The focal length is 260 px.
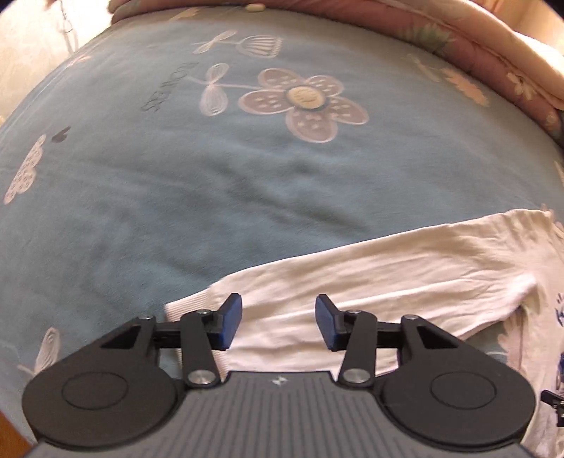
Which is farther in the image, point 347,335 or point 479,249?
point 479,249

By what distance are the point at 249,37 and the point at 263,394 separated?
55.3 cm

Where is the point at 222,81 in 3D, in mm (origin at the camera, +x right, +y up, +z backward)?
(-82, 228, -327)

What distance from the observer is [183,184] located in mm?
250

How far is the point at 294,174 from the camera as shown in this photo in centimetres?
26.6

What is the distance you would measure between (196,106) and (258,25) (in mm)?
327

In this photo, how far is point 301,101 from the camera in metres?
0.320

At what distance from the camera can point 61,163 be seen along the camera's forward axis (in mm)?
250

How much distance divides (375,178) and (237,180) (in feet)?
0.496

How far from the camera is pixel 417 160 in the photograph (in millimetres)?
298

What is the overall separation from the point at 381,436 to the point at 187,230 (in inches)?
8.74

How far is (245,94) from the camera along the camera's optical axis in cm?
31.7

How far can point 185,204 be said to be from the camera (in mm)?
241

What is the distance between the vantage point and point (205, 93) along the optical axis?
0.314 metres

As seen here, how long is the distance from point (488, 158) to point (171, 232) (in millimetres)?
489

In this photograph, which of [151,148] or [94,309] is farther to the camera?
[151,148]

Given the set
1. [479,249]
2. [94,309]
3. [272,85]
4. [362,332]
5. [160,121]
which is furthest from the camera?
[272,85]

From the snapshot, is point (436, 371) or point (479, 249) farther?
point (479, 249)

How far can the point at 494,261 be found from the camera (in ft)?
0.810

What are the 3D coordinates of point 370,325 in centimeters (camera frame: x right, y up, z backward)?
(3.4, -3.3, -9.2)

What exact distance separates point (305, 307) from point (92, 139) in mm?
336

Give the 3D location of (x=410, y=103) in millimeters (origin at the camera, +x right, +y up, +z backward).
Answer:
(218, 224, -354)

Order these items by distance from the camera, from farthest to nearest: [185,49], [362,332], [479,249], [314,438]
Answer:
[185,49] > [479,249] > [362,332] > [314,438]
